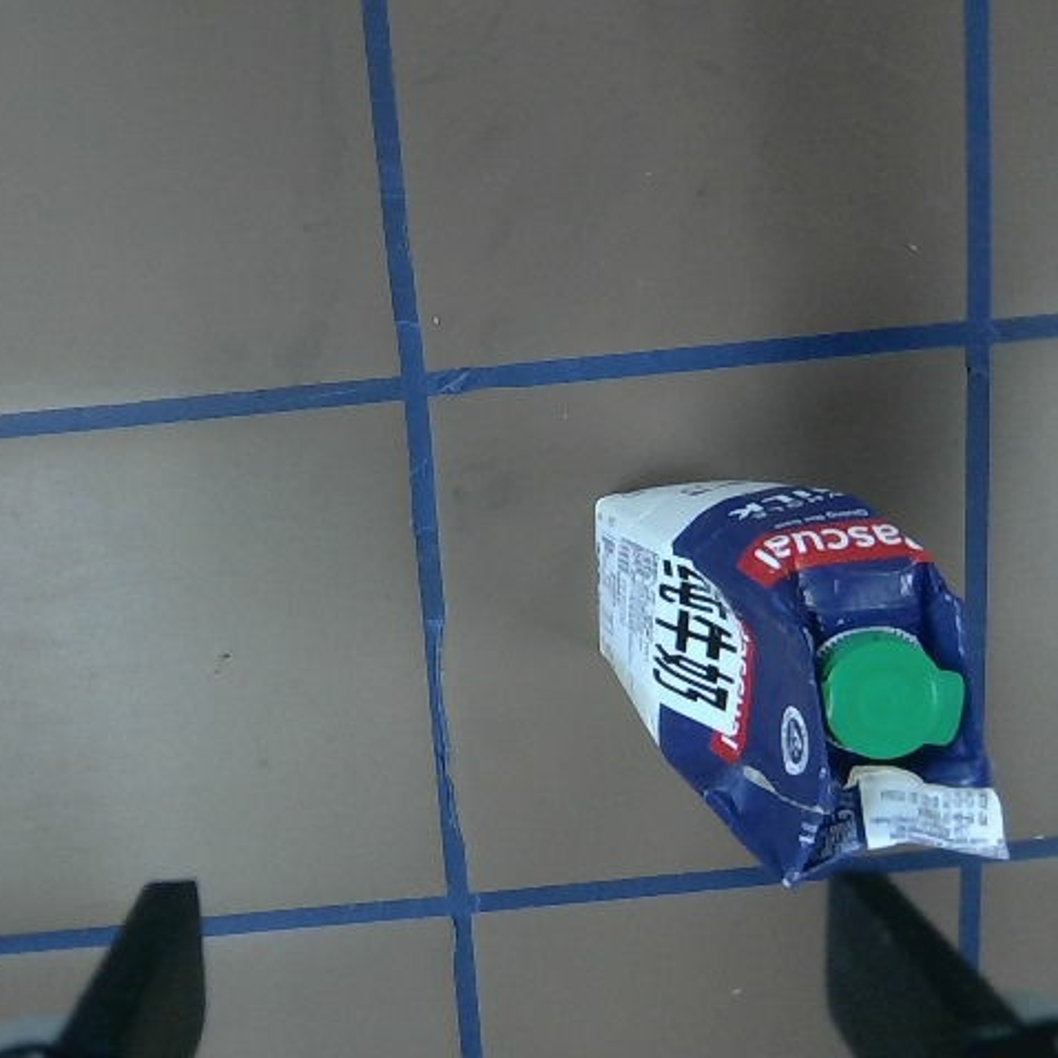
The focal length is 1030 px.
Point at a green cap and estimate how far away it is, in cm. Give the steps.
Location: (893, 704)
Edge pixels: (824, 697), (963, 689)
Size in the image = sqrt((963 - 824)^2 + (697 - 689)^2) = 139 px
Physical size ≈ 3.5 cm
Depth = focal length * physical size / size in the image = 1030 * 3.5 / 139 = 25.9 cm
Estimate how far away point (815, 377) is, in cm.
43.2
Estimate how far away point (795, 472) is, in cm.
44.0
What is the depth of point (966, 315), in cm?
42.8
